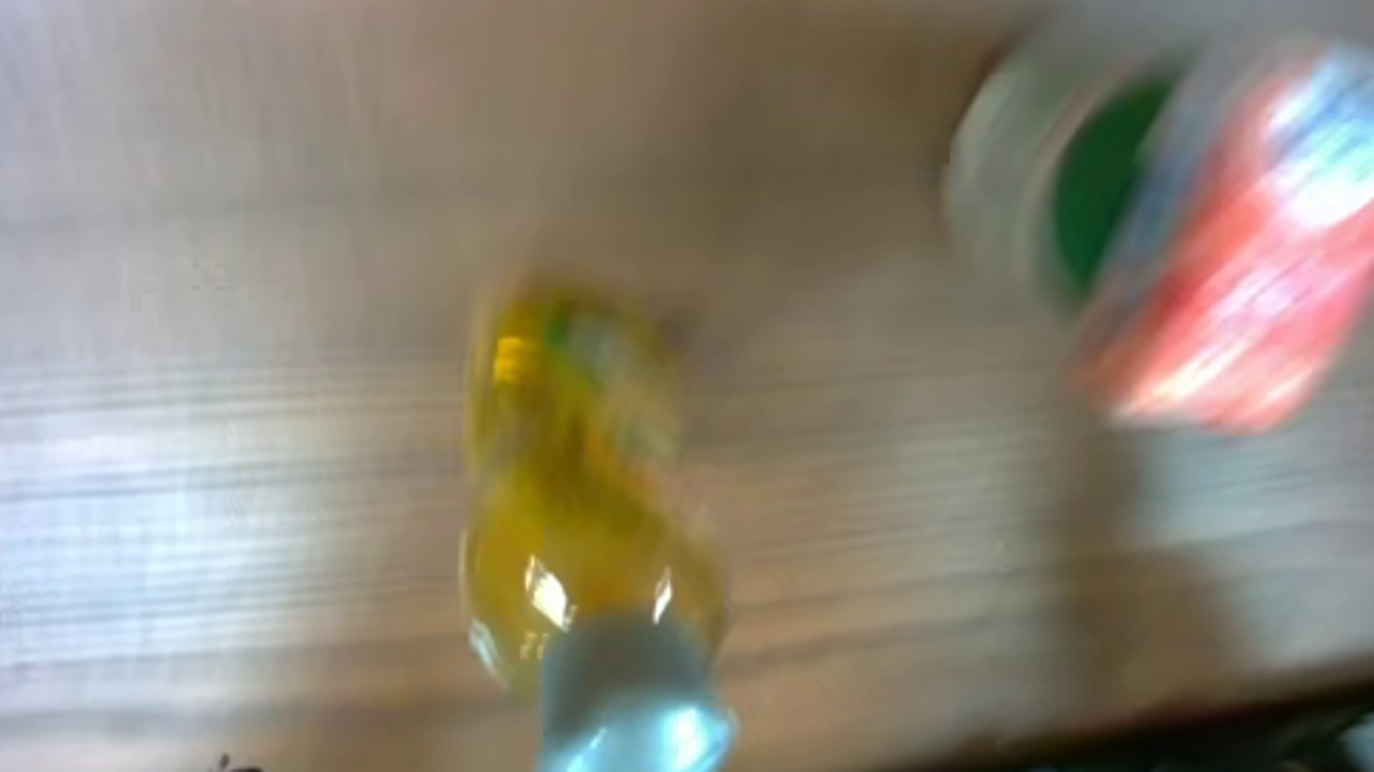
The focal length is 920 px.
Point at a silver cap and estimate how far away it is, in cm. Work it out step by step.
Pixel: (640, 730)
Edges: (544, 719), (733, 719)
Span in the image = 733 - 544 = 189 px
Real span: about 3.1 cm
Distance from the camera = focal length * real span / span in the image = 920 * 3.1 / 189 = 15.1 cm
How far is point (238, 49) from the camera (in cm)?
22.1
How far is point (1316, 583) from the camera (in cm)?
42.9
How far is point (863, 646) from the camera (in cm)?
37.9
